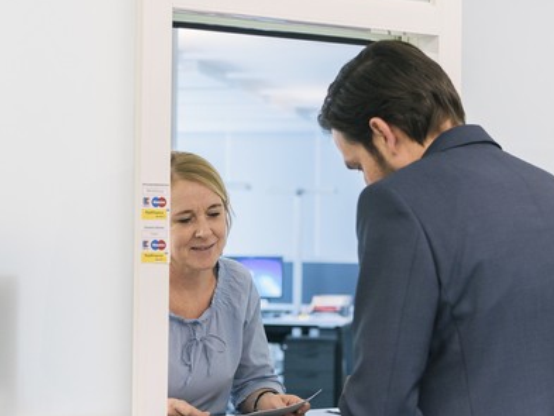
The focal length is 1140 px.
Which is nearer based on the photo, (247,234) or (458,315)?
(458,315)

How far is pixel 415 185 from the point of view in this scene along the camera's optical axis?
177 cm

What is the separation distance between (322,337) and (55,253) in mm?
6495

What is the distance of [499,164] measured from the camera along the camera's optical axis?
185 centimetres

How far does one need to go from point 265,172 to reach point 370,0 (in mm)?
9298

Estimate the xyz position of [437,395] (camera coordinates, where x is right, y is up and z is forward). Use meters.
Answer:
(0.24, -0.29, 1.77)

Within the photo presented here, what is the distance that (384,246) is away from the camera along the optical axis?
1750 millimetres

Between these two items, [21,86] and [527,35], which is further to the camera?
[527,35]

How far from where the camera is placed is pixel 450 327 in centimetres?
175

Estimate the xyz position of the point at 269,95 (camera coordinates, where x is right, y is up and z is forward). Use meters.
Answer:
(-0.07, 1.00, 10.20)

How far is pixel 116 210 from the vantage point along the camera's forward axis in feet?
7.08

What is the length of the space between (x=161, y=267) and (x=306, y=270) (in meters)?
9.12

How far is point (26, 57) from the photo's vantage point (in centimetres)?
208

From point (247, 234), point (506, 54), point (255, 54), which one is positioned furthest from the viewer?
point (247, 234)

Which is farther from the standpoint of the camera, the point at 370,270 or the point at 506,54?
the point at 506,54

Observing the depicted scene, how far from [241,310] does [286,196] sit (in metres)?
8.26

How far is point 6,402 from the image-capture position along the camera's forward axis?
2036 mm

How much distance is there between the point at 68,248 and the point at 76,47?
0.38 metres

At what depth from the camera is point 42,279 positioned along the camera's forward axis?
6.81 ft

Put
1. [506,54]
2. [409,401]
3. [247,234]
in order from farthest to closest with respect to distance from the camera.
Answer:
[247,234], [506,54], [409,401]

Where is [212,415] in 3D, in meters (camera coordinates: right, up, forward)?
(-0.18, -0.56, 3.07)

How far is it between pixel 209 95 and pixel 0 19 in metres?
8.22

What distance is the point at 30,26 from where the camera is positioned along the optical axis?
2.09 metres
